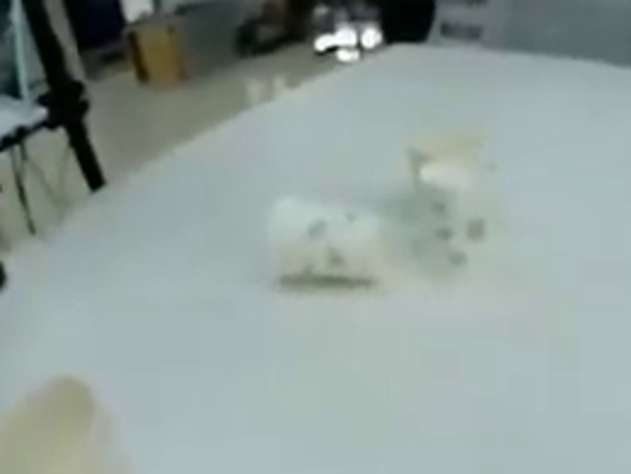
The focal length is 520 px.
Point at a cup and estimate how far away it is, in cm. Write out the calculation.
Position in the image: (317, 243)
Edge pixels: (269, 240), (385, 240)
Size in the image = 385 − 269 = 116 px
True size ≈ 9.2 cm
Depth = focal length × true size / size in the image = 520 × 9.2 / 116 = 41.2 cm
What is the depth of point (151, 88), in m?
4.890
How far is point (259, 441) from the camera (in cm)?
30.5
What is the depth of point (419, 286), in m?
0.400
